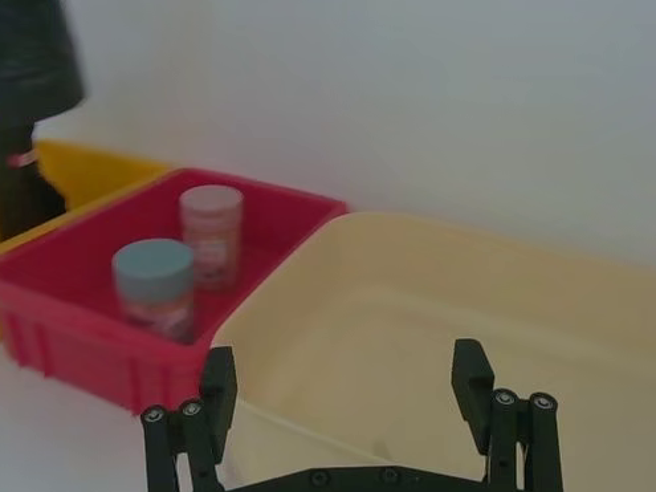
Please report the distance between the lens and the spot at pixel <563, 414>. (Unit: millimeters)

352 millimeters

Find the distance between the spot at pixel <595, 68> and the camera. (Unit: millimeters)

343 millimeters

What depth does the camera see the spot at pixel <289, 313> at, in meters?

0.371 meters

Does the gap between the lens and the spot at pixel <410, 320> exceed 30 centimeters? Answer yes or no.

yes

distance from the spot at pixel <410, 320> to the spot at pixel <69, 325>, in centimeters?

25.6 centimeters

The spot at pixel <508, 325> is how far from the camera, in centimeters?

42.8 centimeters

